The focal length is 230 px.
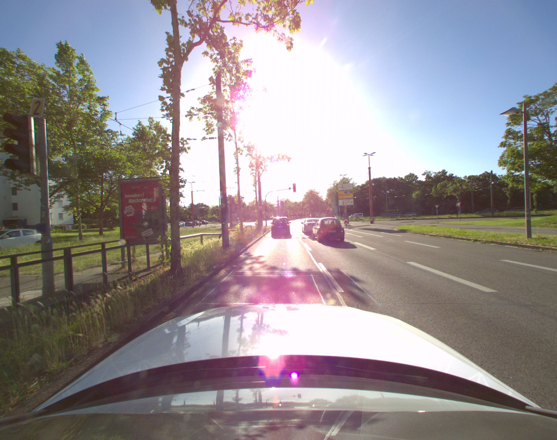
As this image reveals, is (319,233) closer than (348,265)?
No

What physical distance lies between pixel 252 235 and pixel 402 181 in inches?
2896

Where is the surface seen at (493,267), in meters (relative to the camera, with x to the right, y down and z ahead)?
(6.09, 1.32, 6.42)

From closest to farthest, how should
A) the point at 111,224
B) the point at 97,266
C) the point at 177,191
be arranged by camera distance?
1. the point at 177,191
2. the point at 97,266
3. the point at 111,224

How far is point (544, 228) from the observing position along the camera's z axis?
14.9 metres

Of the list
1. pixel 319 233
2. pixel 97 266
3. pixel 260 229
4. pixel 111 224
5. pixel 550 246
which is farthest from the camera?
pixel 111 224

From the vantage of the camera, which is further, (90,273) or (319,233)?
(319,233)

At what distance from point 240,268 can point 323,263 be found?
2732 mm

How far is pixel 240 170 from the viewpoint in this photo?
15554mm

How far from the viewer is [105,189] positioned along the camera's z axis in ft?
120

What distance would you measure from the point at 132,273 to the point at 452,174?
3425 inches

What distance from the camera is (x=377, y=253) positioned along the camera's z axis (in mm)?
9174

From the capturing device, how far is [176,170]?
566 cm

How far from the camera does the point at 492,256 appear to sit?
785 cm

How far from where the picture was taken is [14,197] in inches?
1566

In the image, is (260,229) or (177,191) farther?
(260,229)

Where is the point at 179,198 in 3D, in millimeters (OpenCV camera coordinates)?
(-2527, -544, 5738)

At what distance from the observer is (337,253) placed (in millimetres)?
9454

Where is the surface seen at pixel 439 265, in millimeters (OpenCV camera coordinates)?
(4922, 1355, 6908)

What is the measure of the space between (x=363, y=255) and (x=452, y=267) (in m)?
2.92

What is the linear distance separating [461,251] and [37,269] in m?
15.1

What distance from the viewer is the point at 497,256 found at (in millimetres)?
7939

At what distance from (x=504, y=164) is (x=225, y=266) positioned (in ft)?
87.2
